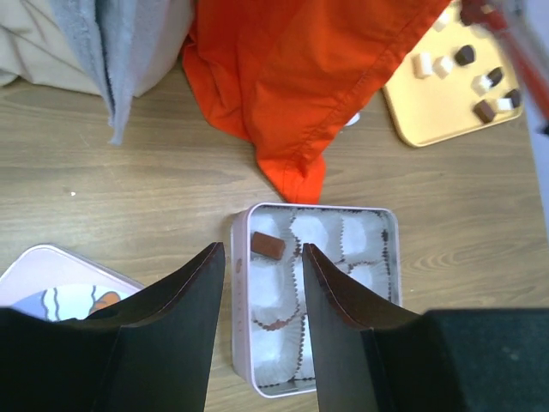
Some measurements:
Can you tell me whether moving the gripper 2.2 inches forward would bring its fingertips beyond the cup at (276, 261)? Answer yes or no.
no
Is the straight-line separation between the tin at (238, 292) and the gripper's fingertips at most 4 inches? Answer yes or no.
no
